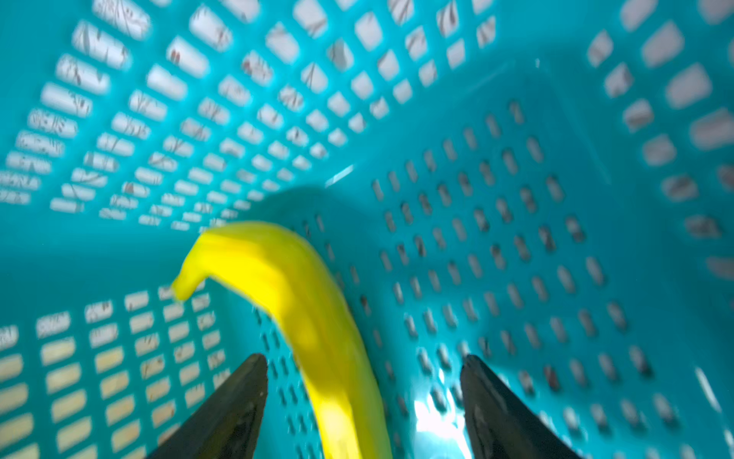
(1) In the picture, would the turquoise basket @ (493, 153) be moved right or left to get to the yellow banana @ (261, 260)?
Solution: left
(2) Should the gripper move down or up in the image to stay away from the yellow banana @ (261, 260)?
Solution: down
(3) vertically in the picture, does the turquoise basket @ (493, 153) go down or up to reach the yellow banana @ (261, 260)?
Solution: down
